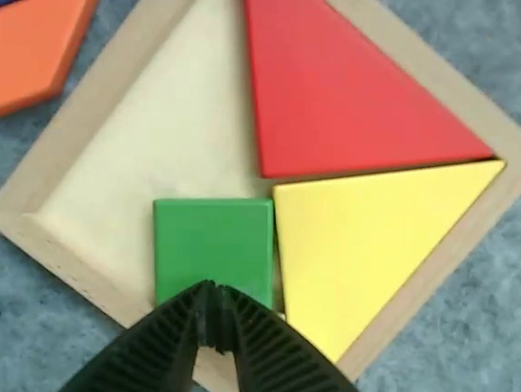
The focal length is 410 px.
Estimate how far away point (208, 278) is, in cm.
12.0
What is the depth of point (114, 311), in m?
0.122
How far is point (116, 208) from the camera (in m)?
0.123
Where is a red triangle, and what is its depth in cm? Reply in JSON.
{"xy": [340, 91], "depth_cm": 11.5}
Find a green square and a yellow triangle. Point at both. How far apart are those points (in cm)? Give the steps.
Green square: at (213, 243), depth ≈ 11.8 cm
Yellow triangle: at (367, 243), depth ≈ 12.0 cm
Gap in the image plane ≈ 4.5 cm
Depth gap = 12.0 - 11.8 = 0.2 cm
Total distance = √(gap in the image plane² + depth gap²) = √(4.5² + 0.2²) = 4.5 cm
